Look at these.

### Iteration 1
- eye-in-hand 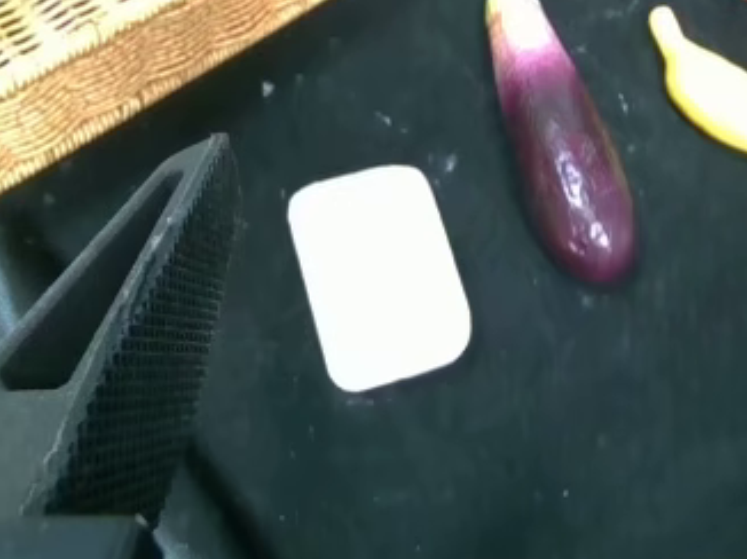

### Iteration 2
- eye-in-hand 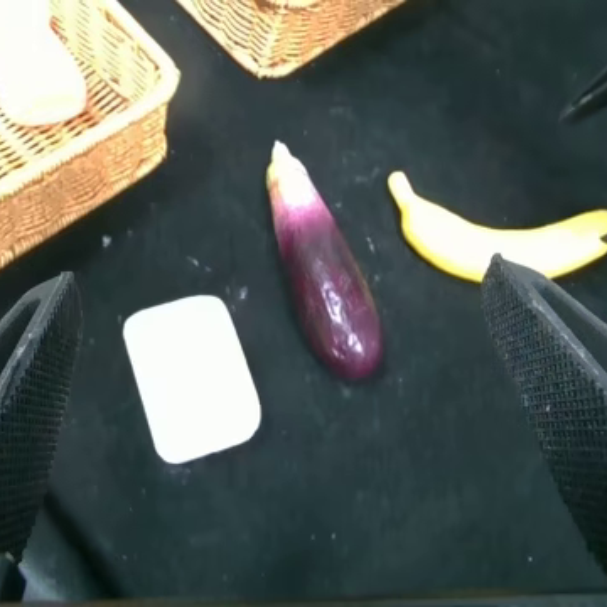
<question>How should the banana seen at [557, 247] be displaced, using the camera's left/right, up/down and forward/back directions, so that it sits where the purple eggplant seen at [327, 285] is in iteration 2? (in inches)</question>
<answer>6.6 in left, 1.1 in down, 2.3 in back</answer>
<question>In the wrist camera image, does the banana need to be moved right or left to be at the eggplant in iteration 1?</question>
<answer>left</answer>
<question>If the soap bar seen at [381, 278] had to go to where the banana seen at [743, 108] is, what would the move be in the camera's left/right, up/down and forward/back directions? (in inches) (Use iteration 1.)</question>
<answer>6.8 in right, 2.9 in up, 2.8 in forward</answer>
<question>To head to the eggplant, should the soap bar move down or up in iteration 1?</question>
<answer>up</answer>
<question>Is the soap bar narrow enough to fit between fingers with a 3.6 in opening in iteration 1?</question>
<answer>yes</answer>
